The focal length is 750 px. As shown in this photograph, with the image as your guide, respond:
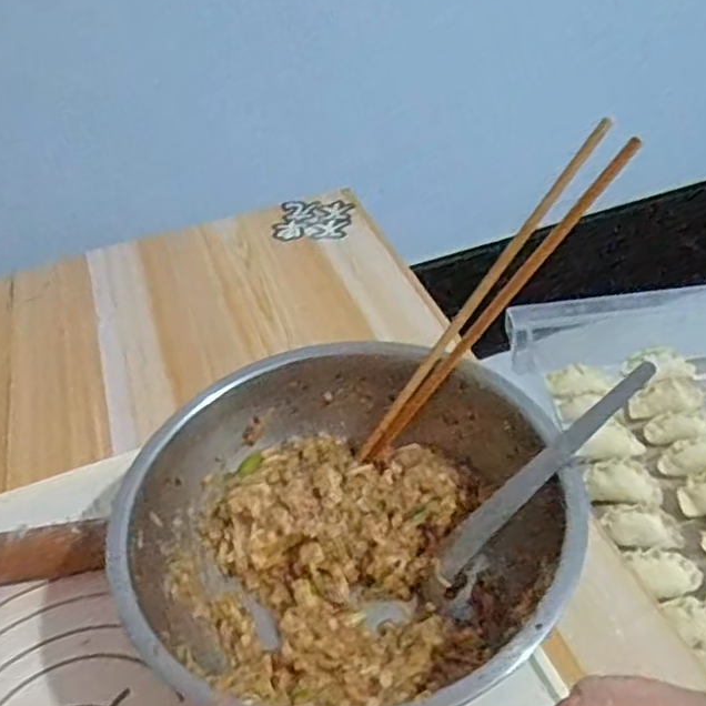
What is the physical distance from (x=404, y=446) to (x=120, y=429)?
0.22 m

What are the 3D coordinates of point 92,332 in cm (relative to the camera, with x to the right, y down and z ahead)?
(-22.3, -1.8, 63.1)

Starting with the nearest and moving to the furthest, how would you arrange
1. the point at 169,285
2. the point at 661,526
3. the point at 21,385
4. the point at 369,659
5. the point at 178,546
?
the point at 369,659 → the point at 178,546 → the point at 661,526 → the point at 21,385 → the point at 169,285

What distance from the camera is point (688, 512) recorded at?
0.54m

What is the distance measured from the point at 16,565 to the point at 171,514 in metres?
0.10

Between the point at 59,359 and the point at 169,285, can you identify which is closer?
the point at 59,359

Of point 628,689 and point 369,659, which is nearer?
point 628,689

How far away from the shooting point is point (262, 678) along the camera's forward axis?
0.36 meters

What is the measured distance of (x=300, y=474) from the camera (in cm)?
44.0

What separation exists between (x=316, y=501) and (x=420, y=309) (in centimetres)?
23.5

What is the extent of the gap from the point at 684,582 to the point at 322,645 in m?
0.26

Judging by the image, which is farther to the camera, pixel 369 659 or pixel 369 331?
pixel 369 331

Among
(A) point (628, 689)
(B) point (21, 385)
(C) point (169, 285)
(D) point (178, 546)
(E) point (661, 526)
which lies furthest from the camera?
(C) point (169, 285)

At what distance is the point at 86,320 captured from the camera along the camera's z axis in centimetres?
64.4

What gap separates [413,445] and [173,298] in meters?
0.29

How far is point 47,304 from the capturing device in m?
0.67

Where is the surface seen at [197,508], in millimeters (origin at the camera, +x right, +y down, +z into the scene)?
(-92, 92, 438)

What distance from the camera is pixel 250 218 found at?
2.482ft

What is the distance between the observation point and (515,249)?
0.42 m

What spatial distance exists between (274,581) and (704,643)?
0.26 meters

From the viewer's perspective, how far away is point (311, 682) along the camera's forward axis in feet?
1.19

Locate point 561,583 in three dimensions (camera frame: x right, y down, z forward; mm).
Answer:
(88, 98, 318)

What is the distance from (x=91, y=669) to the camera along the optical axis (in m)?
0.40
